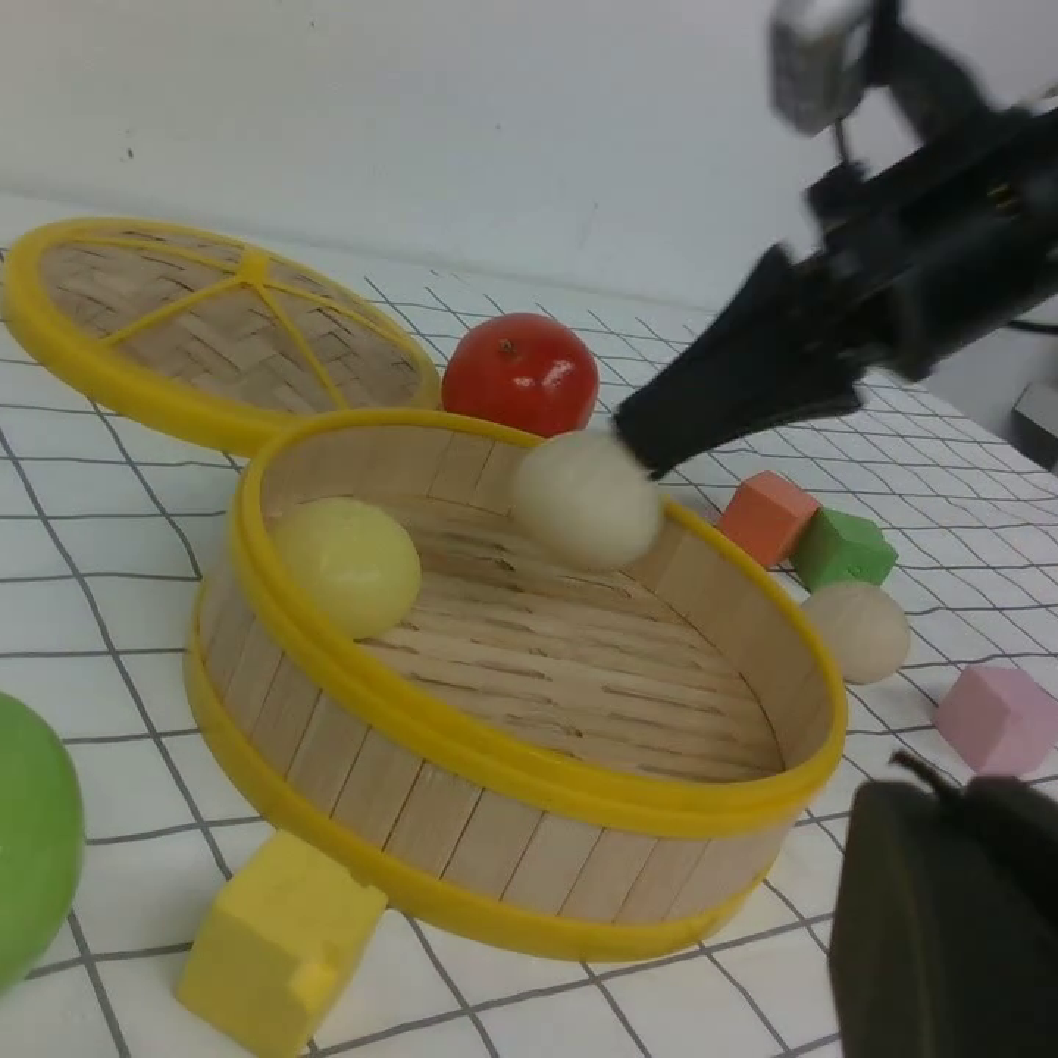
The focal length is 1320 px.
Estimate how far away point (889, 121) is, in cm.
100.1
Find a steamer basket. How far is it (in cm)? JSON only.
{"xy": [513, 794], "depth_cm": 35.9}
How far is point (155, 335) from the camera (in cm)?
59.2
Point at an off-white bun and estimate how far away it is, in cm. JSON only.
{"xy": [585, 507], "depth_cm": 48.1}
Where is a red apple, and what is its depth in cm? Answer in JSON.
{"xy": [522, 375], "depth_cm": 63.1}
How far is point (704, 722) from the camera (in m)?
0.471
